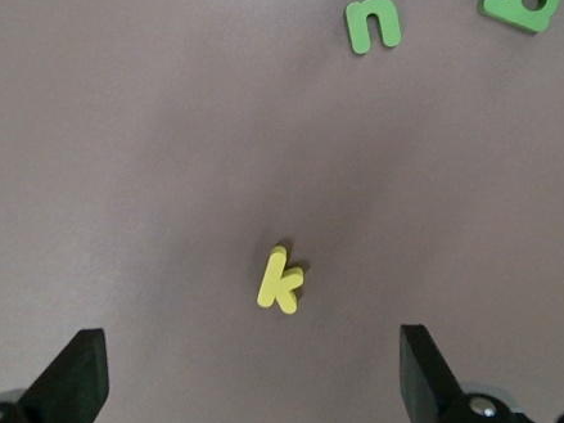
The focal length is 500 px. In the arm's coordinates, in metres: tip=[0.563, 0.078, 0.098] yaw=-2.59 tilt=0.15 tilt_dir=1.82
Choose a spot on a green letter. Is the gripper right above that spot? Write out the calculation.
Green letter: pixel (378, 5)
Spot straight below the gripper: (273, 217)
Offset right in the picture ≈ 0.051 m
Offset up in the picture ≈ 0.106 m
Picture right, in the arm's axes = (cos(yaw), sin(yaw)) = (cos(-2.59), sin(-2.59)) = (-0.852, -0.524)
Picture up, in the arm's axes = (-sin(yaw), cos(yaw)) = (0.524, -0.852)
Move = offset right * picture right + offset up * picture up = 0.051 * (-0.852, -0.524) + 0.106 * (0.524, -0.852) = (0.012, -0.117) m
Goal = tip + move = (0.563, 0.078) + (0.012, -0.117) = (0.575, -0.039) m
Distance to move = sqrt(0.012^2 + (-0.117)^2) = 0.118 m
Lined up (within 0.02 m)? 0.118 >= 0.02, so no
